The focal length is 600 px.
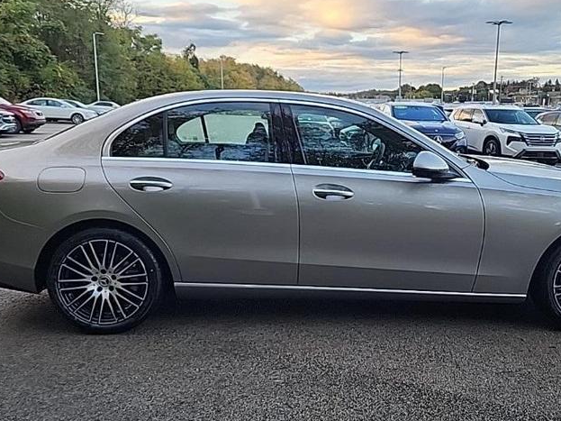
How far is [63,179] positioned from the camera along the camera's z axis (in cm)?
391

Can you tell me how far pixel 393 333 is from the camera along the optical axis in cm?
394

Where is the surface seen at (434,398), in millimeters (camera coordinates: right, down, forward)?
(804, 984, 3094)

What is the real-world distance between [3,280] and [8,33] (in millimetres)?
42377

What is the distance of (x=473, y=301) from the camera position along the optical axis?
13.0 feet

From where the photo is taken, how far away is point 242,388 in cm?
326

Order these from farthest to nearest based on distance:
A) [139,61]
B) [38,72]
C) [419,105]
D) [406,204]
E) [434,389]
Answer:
[139,61] > [38,72] > [419,105] > [406,204] > [434,389]

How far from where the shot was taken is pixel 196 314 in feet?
14.3

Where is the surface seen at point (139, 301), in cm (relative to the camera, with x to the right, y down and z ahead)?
(-91, 59, 399)

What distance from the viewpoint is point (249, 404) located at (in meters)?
3.09

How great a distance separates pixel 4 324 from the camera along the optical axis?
13.9 feet

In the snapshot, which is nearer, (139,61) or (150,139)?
(150,139)

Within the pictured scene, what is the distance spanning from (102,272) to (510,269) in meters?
2.65

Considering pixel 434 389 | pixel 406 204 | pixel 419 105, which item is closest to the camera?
pixel 434 389

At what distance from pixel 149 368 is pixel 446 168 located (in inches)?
85.7

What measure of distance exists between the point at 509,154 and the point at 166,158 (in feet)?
43.1

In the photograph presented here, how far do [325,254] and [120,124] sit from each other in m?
1.58

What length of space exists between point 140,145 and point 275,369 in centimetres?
168

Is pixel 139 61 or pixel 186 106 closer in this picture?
pixel 186 106

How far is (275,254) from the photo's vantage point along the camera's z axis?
3.92 meters

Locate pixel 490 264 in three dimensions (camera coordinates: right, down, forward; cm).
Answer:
(137, 35, 386)

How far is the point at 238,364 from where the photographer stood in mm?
3547
